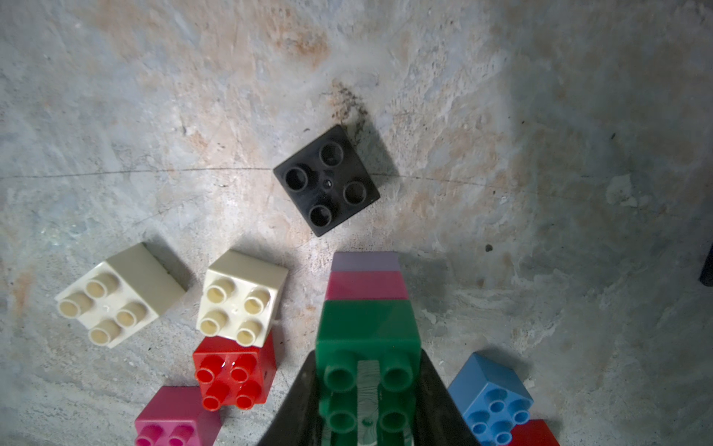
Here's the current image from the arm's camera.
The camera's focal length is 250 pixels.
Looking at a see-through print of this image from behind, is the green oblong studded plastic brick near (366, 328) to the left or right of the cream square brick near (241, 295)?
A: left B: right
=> A
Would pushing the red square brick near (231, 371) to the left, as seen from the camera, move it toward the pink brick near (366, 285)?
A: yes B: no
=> B
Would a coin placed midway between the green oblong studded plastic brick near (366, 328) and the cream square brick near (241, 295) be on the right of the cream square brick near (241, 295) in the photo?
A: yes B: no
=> A
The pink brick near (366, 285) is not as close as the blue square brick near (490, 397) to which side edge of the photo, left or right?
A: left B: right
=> B
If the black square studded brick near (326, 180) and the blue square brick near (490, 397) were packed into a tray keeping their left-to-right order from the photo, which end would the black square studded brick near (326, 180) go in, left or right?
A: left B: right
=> A
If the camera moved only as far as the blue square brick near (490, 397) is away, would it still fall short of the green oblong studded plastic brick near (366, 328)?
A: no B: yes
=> A
